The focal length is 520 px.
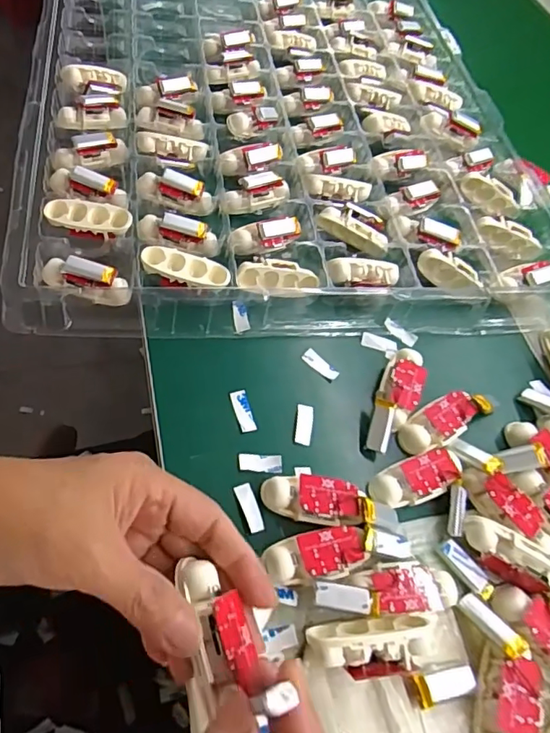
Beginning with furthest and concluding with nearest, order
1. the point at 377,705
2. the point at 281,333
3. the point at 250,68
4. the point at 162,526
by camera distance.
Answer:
the point at 250,68 > the point at 281,333 > the point at 377,705 > the point at 162,526

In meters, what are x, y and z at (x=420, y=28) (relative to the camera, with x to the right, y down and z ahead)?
(0.167, -0.399, 0.580)

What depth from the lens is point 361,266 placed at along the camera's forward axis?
400 millimetres

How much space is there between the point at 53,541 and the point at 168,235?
23.6 centimetres

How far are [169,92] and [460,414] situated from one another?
0.363 metres

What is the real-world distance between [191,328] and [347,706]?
0.225m

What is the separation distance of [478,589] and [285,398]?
15.1 cm

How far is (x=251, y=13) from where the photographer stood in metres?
0.540

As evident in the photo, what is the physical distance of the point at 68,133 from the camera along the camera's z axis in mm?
407

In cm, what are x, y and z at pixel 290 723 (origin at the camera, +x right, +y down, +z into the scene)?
(0.1, 11.8, 20.9)

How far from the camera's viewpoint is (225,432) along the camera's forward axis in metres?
0.353

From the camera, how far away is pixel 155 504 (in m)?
0.252

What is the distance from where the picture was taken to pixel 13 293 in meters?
0.317

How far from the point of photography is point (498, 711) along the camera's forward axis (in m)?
0.323

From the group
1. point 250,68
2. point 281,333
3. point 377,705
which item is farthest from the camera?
point 250,68

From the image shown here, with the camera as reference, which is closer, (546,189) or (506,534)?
(506,534)

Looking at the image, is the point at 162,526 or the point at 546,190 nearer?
the point at 162,526

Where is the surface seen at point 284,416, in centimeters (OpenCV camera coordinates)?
(0.2, 2.8, 36.9)

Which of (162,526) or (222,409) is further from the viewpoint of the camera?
(222,409)

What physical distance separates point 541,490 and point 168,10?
1.870ft

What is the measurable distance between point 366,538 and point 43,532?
18.3cm

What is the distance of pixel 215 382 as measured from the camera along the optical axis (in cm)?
36.5

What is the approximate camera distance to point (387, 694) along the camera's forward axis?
322 millimetres
